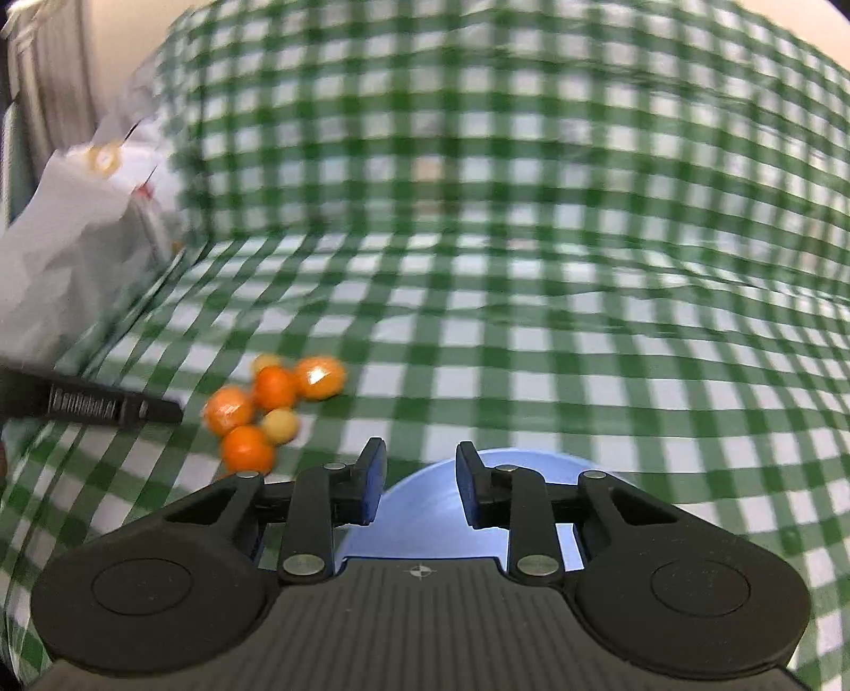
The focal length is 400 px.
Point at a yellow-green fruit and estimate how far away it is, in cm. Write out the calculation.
Position in the image: (281, 423)
Endpoints: (271, 410), (291, 440)
Apparent size = √((291 - 271)² + (440 - 410)²) = 36 px
Actual size ≈ 2.6 cm
Distance from the camera = focal length × actual size / apparent size = 400 × 2.6 / 36 = 28.9 cm
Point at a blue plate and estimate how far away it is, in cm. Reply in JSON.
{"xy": [420, 521], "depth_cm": 21.2}
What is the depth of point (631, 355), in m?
0.313
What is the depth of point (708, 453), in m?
0.236
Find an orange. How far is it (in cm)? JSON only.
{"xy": [228, 409], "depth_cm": 26.1}
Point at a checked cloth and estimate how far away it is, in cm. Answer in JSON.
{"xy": [571, 226], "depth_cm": 46.7}
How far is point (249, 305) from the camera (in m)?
0.395
